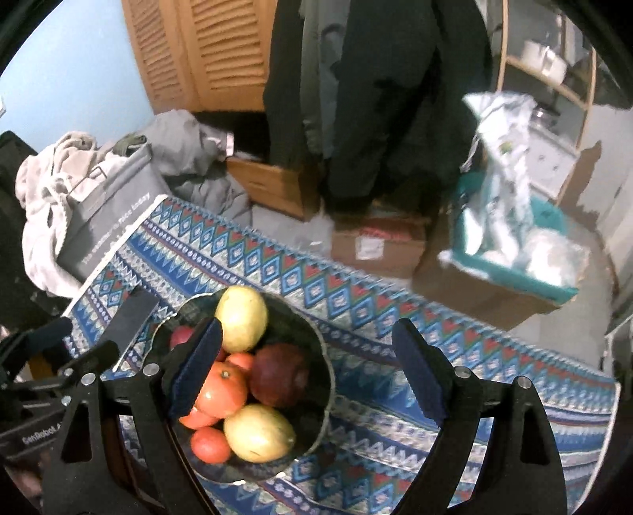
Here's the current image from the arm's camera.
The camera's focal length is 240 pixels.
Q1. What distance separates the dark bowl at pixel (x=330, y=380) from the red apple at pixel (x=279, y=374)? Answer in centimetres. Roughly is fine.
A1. 5 centimetres

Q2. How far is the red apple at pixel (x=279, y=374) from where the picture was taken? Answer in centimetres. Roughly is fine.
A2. 22 centimetres

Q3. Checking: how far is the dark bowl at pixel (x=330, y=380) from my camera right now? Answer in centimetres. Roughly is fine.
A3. 22 centimetres

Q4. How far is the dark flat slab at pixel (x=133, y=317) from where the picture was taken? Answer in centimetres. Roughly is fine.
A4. 33 centimetres

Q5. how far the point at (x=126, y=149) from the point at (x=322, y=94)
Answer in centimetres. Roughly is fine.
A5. 52 centimetres

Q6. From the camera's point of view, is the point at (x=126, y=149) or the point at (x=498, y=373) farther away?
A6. the point at (x=126, y=149)

